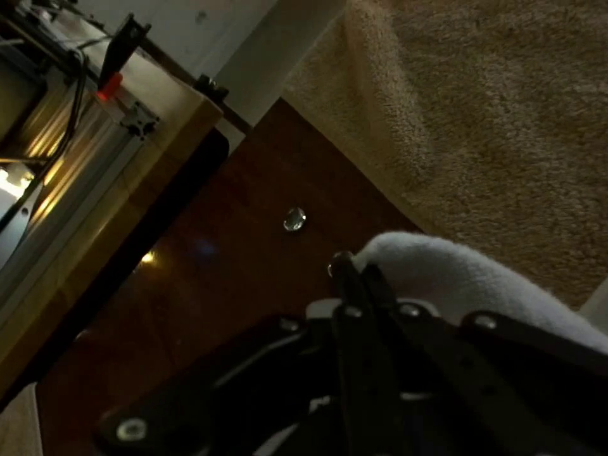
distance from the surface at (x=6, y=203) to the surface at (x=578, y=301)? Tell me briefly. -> I get 0.55 meters.
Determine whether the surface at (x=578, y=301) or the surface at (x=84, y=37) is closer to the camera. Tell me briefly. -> The surface at (x=578, y=301) is closer to the camera.
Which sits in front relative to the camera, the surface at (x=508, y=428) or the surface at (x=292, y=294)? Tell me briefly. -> The surface at (x=508, y=428) sits closer.
